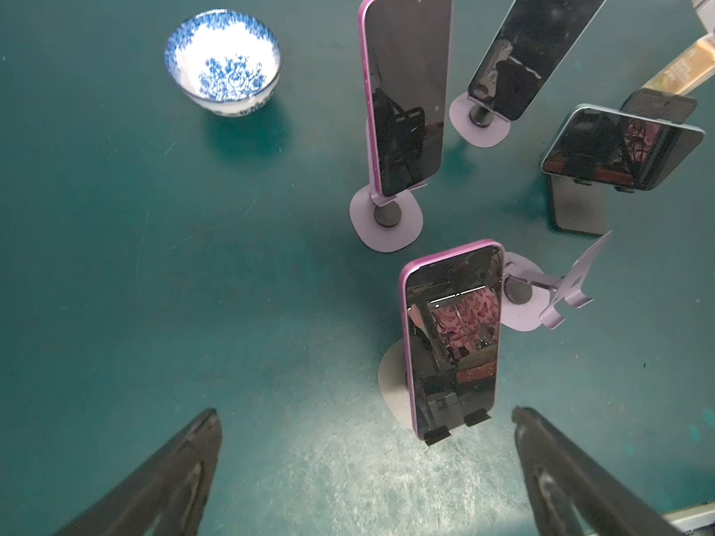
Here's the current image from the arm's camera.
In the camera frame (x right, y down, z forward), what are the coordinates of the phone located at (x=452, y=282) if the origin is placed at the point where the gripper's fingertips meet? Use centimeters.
(5.5, -3.7, 9.1)
